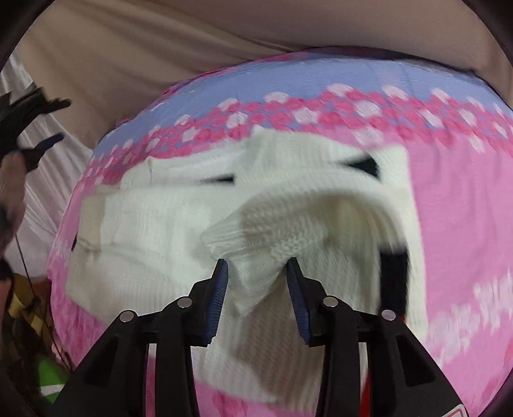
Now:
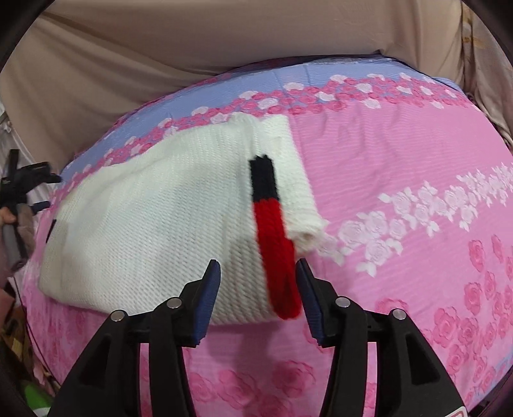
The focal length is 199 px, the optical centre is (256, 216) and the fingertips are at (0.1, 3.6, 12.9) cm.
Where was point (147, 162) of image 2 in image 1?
[211, 169]
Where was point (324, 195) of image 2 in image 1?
[434, 277]
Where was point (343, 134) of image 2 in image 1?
[455, 185]
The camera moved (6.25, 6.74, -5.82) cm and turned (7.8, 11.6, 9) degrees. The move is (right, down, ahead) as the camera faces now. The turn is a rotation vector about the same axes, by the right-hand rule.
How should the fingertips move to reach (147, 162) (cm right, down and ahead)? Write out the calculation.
Same point in image 1: (211, 169)
Lens distortion: too large to triangulate
Depth by eye: about 25.5 cm
Right of the camera: about -16.2 cm
Down from the camera: about -8.1 cm
Offset = (right, down, depth) - fingertips = (-16.2, -8.1, 25.5) - (0.1, 3.6, 12.9) = (-16.3, -11.7, 12.6) cm
Between the fingers? no
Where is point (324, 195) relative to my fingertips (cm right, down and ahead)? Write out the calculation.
Same point in image 1: (434, 277)
Lens distortion: too large to triangulate
Depth by eye: about 19.4 cm
Right of the camera: about 6.9 cm
Down from the camera: about -2.1 cm
Offset = (right, down, depth) - fingertips = (6.9, -2.1, 19.4) - (0.1, 3.6, 12.9) = (6.8, -5.7, 6.5) cm
Between the fingers? no
